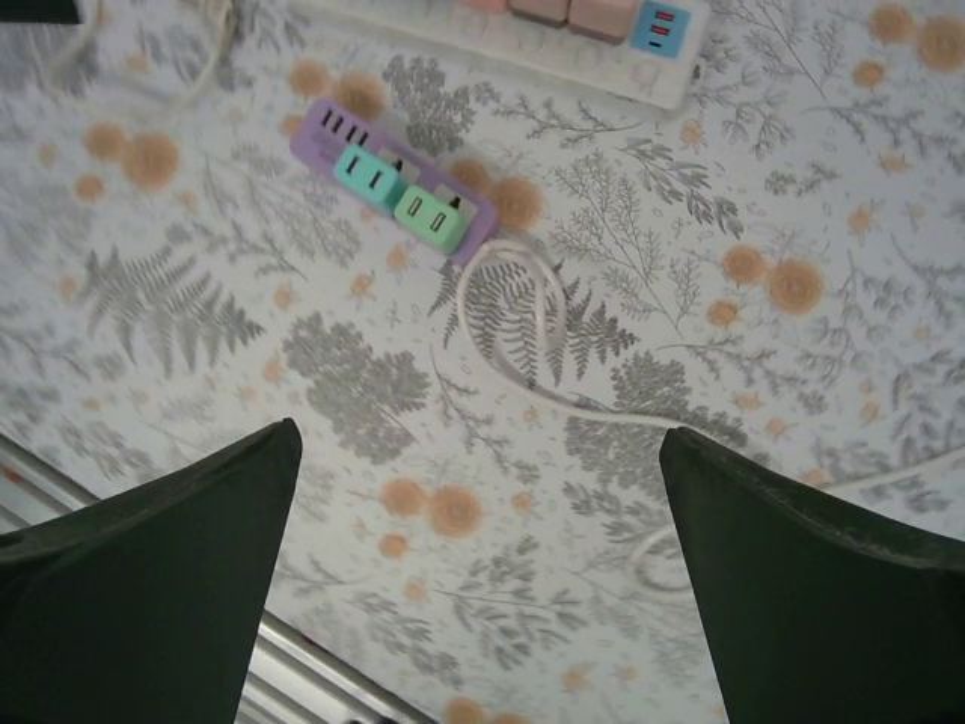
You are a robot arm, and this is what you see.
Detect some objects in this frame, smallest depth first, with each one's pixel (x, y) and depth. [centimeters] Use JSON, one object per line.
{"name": "teal block", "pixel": [418, 210], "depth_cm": 37.8}
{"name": "teal block", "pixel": [382, 186], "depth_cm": 38.0}
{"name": "white keyboard", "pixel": [629, 70], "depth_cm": 41.1}
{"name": "purple plastic block holder", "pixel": [327, 128], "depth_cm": 42.7}
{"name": "white rope", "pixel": [551, 317], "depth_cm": 44.8}

